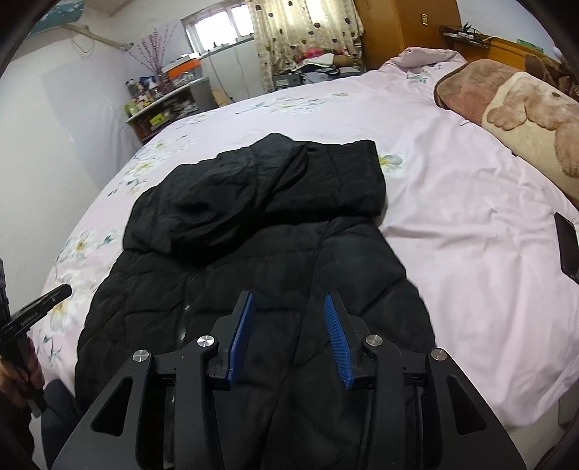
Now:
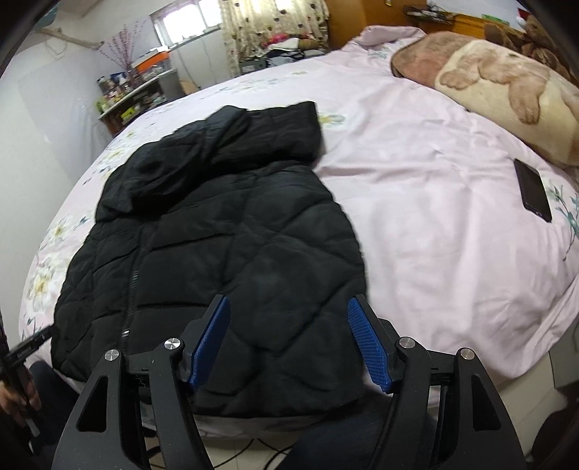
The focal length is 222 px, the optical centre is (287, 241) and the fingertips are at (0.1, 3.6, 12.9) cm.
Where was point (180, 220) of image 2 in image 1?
[233, 281]
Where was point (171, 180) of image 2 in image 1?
[221, 229]
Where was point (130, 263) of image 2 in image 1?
[173, 322]
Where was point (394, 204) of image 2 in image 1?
[459, 281]
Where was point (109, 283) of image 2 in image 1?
[147, 339]
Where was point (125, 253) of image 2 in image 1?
[166, 307]
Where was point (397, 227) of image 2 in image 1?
[462, 308]
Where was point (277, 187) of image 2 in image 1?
[347, 255]
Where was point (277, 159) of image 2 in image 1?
[341, 214]
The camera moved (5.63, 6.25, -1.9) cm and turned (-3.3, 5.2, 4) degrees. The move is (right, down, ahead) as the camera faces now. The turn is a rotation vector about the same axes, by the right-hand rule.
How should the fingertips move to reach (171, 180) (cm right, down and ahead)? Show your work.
In image 1: (221, 229)
Lens distortion: too large to triangulate
Estimated depth ~ 27.4 cm
Right of the camera ~ -16.4 cm
Down from the camera ~ -8.7 cm
Offset = (right, down, depth) - fingertips = (-16.4, -8.7, 27.4) - (0.1, 3.6, 12.9) = (-16.5, -12.3, 14.5) cm
Would the fingertips close on that exact spot? no
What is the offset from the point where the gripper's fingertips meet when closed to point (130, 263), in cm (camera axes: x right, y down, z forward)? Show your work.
In image 1: (173, 322)
Lens distortion: too large to triangulate
Estimated depth ~ 22.9 cm
Right of the camera ~ -20.0 cm
Down from the camera ~ 2.8 cm
Offset = (right, down, depth) - fingertips = (-20.0, 2.8, 22.9) - (0.1, 3.6, 12.9) = (-20.1, -0.8, 10.0) cm
Would the fingertips close on that exact spot? no
